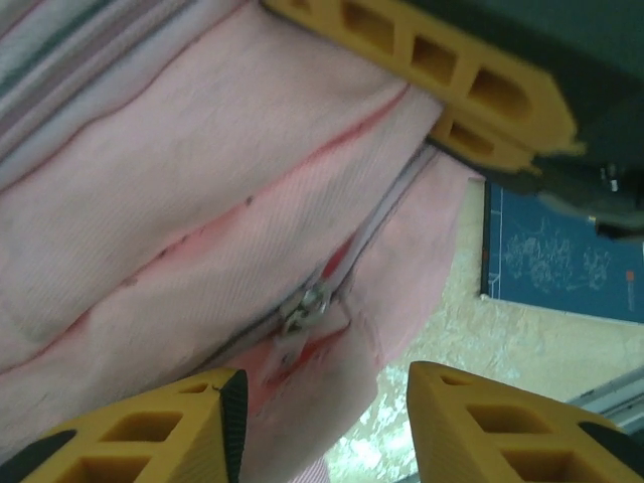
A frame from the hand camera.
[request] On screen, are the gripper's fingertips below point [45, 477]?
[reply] no
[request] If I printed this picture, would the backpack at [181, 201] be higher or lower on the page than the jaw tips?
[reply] higher
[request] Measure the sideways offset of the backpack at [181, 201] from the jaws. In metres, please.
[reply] left by 0.029 m
